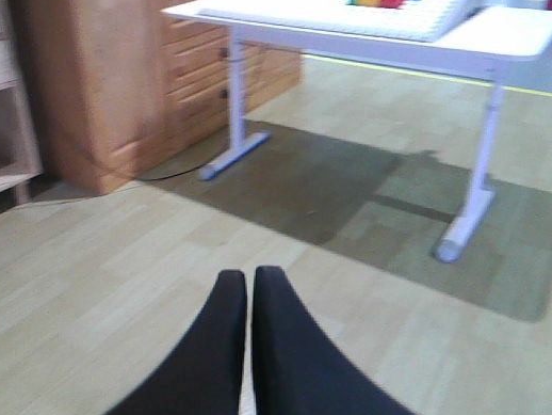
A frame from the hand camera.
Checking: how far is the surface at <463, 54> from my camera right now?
1.28 metres.
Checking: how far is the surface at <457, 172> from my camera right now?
2.09 metres.
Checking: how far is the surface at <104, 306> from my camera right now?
1.43 metres.
